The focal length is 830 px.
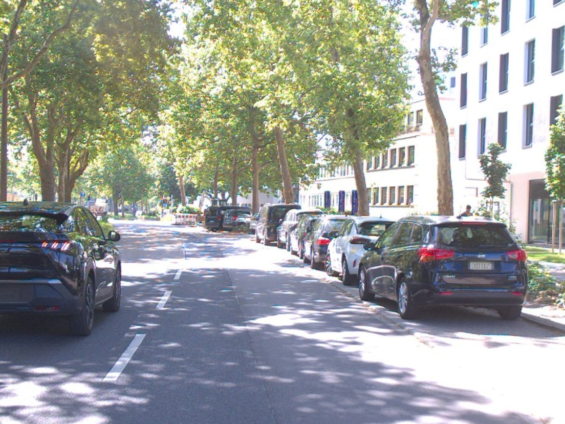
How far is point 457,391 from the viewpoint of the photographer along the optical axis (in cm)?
692

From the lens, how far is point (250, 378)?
295 inches

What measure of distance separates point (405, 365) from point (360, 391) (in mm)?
1326

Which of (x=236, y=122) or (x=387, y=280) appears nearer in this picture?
(x=387, y=280)

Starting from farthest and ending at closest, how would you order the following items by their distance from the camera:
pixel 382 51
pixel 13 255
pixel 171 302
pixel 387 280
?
pixel 382 51 → pixel 171 302 → pixel 387 280 → pixel 13 255

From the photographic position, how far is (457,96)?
52.7 meters

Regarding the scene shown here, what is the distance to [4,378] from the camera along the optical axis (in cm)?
727

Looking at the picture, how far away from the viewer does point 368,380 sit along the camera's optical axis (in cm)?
746

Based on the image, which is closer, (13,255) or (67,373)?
(67,373)

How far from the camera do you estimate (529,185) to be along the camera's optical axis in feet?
161

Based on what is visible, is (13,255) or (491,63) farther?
(491,63)

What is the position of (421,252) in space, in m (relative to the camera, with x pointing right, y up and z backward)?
(2.00, -0.55, -11.87)

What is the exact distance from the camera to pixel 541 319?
11.8 metres

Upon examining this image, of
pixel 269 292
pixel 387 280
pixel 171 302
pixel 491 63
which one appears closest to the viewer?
pixel 387 280

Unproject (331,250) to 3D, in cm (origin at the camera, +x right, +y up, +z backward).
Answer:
(120, -90, -2033)

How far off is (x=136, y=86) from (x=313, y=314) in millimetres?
48072

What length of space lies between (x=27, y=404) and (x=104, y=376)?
50.1 inches

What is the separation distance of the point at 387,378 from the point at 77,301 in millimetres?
3990

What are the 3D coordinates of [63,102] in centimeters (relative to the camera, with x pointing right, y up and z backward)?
(-1175, 558, -4413)

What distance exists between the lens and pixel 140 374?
7651mm

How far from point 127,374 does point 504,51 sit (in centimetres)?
4112

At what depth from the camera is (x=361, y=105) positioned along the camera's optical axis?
3256 centimetres

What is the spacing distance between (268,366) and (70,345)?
2564 millimetres
